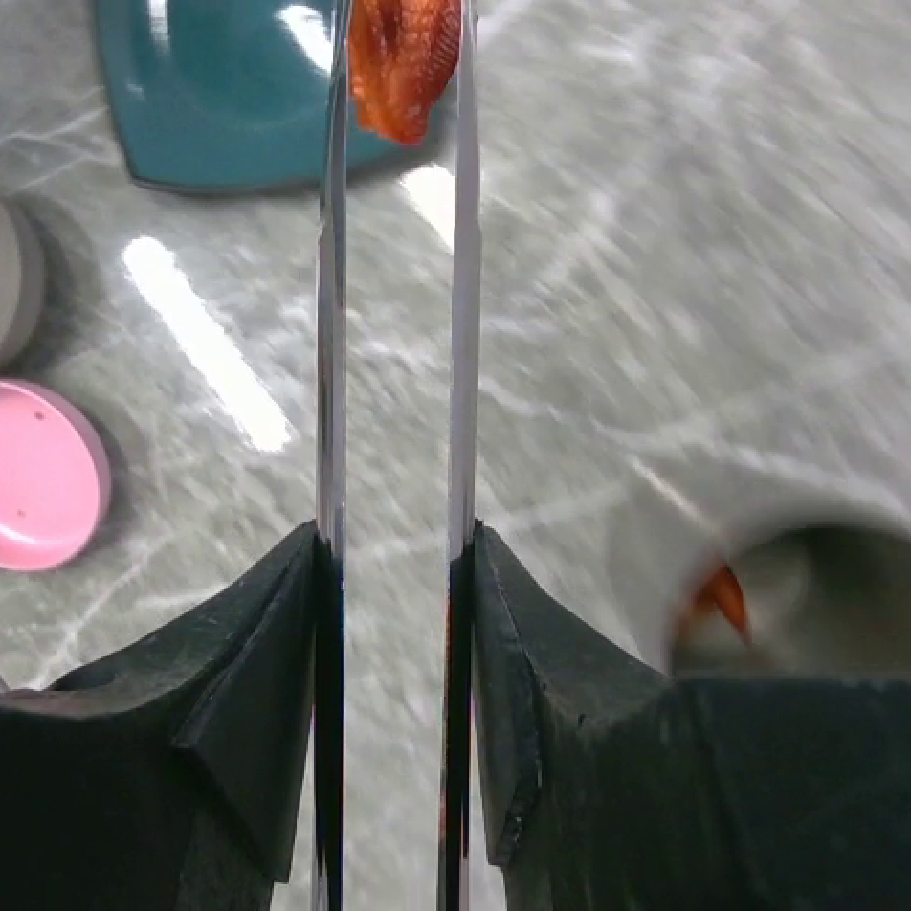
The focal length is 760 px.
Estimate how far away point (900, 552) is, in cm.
29.0
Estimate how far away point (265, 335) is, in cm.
42.3
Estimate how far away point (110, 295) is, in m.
0.43
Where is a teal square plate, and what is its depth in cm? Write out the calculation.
Position in the image: (213, 73)
Endpoints: (108, 92), (326, 92)
Apparent size = 326 - 108 = 218 px
Physical size ~ 11.9 cm
Distance from the camera = focal length * physical size / apparent size = 760 * 11.9 / 218 = 41.5 cm
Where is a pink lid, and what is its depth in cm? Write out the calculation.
Position in the image: (10, 462)
Endpoints: (12, 381), (12, 569)
Apparent size = 569 - 381 = 188 px
Physical size ~ 10.9 cm
Distance from the camera = focal length * physical size / apparent size = 760 * 10.9 / 188 = 44.1 cm
